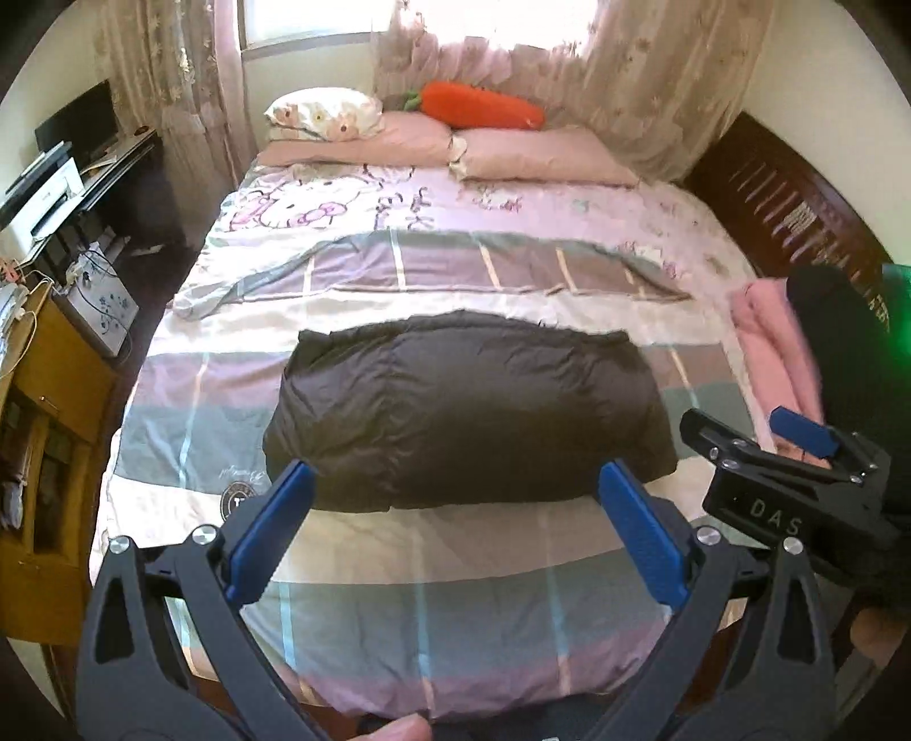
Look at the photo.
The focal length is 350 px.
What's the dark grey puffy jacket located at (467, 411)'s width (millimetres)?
292 mm.
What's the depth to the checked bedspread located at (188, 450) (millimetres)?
480 mm.
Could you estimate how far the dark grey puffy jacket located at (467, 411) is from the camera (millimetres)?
437 mm.
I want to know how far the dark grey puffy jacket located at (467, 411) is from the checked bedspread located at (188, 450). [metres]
0.503 m.
